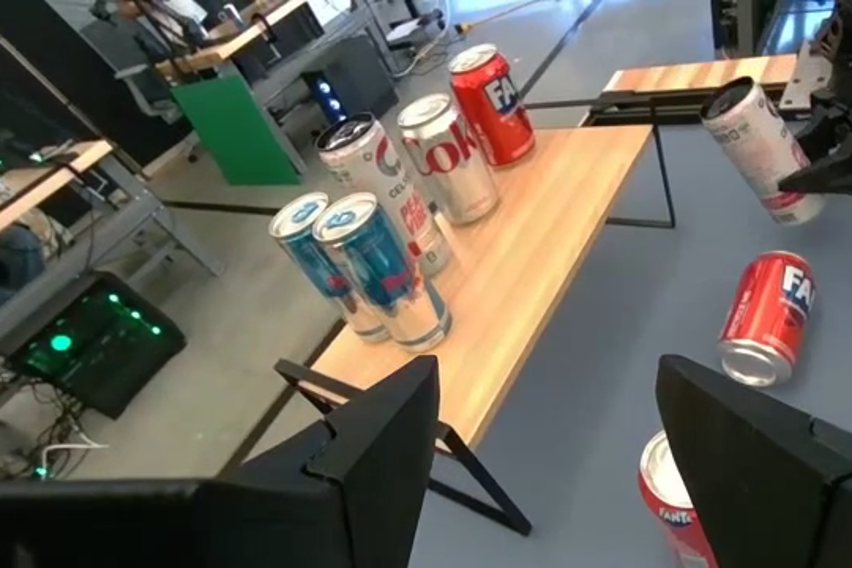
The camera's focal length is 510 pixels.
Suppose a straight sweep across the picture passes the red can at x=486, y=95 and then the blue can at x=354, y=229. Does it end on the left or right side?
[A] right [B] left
B
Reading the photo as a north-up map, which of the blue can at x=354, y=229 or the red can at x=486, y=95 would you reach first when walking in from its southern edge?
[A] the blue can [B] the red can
A
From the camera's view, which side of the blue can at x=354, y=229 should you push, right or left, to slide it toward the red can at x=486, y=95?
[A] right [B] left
B
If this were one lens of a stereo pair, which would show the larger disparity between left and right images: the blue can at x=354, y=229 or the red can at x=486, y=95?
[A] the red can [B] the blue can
B
